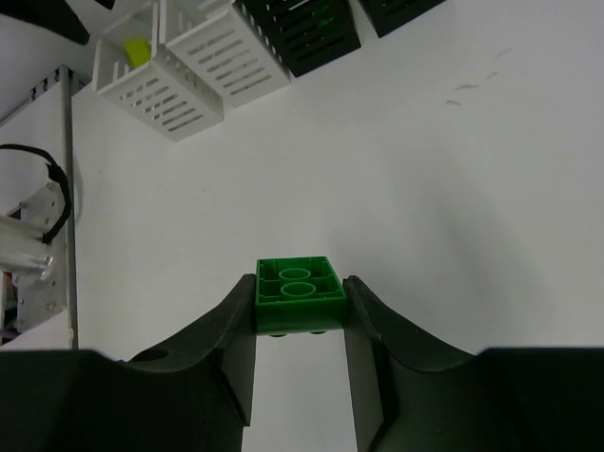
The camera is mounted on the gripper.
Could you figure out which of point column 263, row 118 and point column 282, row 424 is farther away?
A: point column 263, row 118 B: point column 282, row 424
A
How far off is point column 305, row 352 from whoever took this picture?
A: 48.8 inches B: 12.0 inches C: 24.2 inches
B
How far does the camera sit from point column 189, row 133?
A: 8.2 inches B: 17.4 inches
B
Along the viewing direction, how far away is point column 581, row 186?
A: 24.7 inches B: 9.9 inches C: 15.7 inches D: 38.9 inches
B
